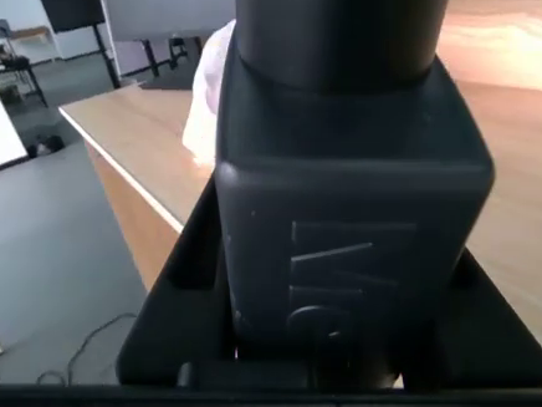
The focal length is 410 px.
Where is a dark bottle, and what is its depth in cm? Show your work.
Location: (353, 171)
Edges: (218, 163), (491, 163)
Apparent size = 491 - 218 = 273 px
Real size ≈ 3.6 cm
Distance from the camera = focal length × real size / apparent size = 410 × 3.6 / 273 = 5.4 cm
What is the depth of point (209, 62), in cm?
62.2
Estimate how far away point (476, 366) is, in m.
0.068
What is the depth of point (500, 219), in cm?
34.7
